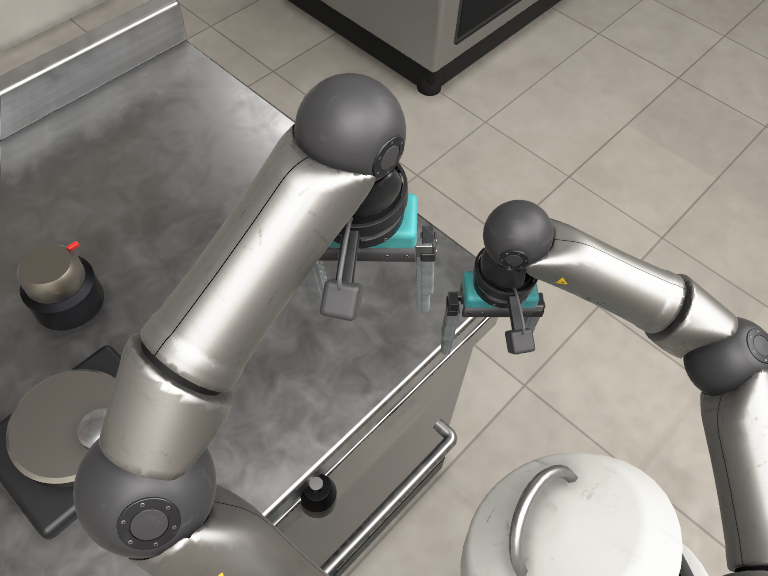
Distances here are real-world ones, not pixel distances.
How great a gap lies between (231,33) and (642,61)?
1.763m

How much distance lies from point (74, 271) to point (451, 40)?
6.332 feet

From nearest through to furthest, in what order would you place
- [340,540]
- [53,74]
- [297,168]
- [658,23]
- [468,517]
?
[297,168] → [53,74] → [340,540] → [468,517] → [658,23]

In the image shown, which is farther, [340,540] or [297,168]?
[340,540]

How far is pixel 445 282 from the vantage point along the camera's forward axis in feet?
4.050

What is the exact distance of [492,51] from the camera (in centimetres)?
299.1

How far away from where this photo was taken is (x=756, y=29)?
3.150 meters

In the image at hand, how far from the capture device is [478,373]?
214.3cm

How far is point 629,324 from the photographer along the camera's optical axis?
2.262 metres

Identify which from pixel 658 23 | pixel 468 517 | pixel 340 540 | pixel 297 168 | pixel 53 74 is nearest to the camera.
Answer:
pixel 297 168

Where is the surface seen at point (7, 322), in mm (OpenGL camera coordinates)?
(-622, -57, -1155)

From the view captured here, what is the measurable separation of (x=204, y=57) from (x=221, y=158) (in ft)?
1.015

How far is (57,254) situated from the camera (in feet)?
3.612

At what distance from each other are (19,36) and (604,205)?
8.007 feet

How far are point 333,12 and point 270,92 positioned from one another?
0.463 metres

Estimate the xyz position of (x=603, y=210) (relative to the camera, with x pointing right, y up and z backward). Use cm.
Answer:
(79.3, 28.0, -252.4)

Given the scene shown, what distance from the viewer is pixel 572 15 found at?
315.2cm

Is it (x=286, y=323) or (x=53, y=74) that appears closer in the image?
(x=286, y=323)

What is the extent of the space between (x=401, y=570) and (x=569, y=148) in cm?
168.0

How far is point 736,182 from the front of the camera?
2.627 m

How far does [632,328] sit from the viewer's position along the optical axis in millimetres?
2254

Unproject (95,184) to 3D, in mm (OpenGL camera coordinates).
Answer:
(-547, 196, -1326)
